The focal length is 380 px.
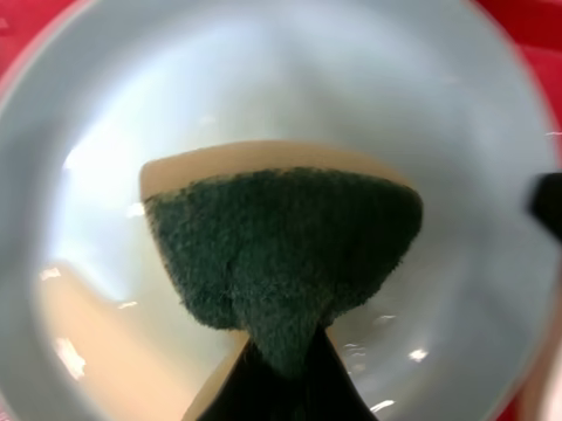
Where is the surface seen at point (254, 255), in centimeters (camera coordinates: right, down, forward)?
(-0.5, 0.9, 7.3)

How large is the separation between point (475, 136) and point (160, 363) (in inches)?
5.25

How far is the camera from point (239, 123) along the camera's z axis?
0.121m

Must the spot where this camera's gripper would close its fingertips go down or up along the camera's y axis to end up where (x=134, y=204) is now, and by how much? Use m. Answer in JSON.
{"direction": "up", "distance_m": 0.036}

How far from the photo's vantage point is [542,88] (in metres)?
0.154

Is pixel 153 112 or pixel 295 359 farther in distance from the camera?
pixel 153 112

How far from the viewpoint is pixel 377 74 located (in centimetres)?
12.6

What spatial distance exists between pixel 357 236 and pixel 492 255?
0.086m

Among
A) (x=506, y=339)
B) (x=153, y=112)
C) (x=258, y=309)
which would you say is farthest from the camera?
(x=506, y=339)

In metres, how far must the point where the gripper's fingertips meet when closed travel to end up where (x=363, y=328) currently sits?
0.053

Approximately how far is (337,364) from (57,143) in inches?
3.90

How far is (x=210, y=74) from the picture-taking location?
11.6cm

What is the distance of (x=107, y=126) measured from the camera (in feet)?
0.371

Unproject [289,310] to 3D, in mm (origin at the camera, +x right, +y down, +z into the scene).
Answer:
(2, 20, 75)

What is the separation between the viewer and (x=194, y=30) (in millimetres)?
112

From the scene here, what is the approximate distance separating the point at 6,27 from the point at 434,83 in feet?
0.437

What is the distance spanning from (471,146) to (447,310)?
0.060 metres

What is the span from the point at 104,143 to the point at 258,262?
70 mm

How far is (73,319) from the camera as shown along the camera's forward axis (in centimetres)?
12.2

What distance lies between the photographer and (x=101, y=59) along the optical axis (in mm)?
109

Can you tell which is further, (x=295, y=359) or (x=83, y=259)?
(x=83, y=259)

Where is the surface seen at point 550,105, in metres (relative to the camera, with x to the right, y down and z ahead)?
(0.114, -0.044, 0.156)

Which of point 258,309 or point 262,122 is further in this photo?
point 262,122

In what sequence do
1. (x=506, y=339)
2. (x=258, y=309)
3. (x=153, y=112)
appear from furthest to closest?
(x=506, y=339), (x=153, y=112), (x=258, y=309)

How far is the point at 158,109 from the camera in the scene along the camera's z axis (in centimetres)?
11.5

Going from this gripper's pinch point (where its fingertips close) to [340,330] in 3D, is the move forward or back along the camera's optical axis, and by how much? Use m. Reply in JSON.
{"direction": "forward", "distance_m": 0.042}

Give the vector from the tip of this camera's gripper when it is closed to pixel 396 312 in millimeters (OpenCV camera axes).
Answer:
(41, 4, 44)
